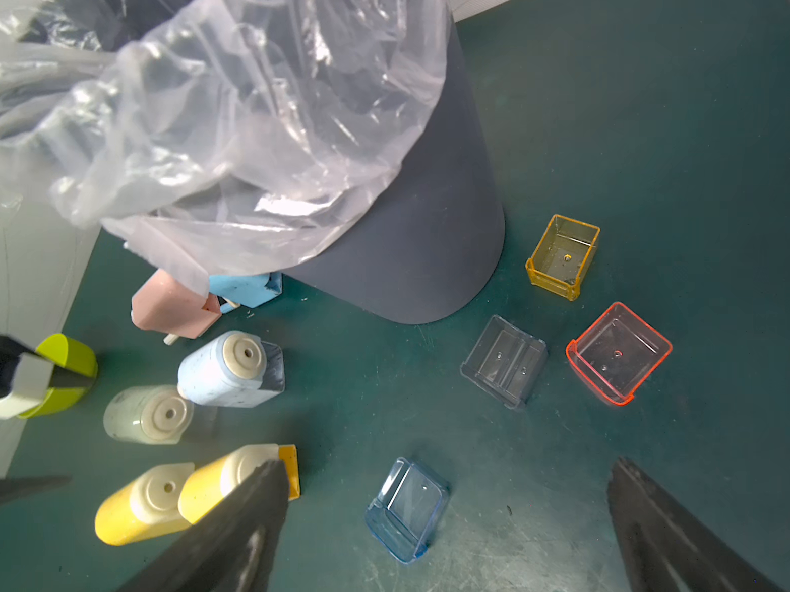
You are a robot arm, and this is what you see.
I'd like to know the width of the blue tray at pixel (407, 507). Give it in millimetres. roughly 61 millimetres
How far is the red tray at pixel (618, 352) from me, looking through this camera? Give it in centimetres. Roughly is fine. roughly 28 centimetres
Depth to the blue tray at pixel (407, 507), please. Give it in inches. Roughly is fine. roughly 12 inches
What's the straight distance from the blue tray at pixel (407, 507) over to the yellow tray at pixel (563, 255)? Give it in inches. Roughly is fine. roughly 10 inches
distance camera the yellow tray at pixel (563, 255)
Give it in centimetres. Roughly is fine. roughly 32 centimetres
